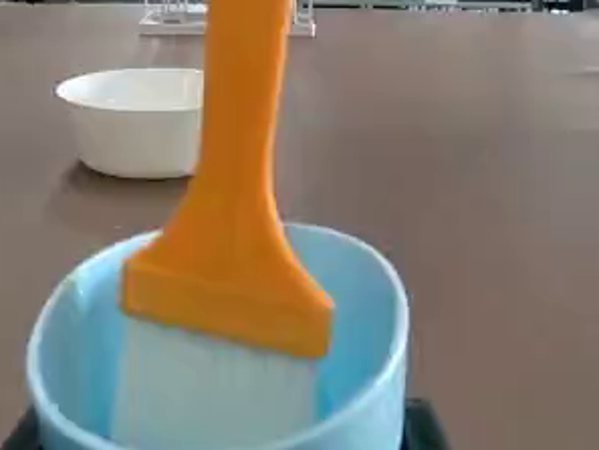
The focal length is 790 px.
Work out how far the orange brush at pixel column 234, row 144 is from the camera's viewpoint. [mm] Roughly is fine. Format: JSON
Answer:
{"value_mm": 121}
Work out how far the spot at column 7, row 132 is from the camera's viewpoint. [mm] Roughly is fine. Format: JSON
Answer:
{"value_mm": 556}
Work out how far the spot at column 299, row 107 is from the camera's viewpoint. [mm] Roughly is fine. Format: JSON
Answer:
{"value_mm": 643}
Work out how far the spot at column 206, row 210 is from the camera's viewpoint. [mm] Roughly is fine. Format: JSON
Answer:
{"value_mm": 126}
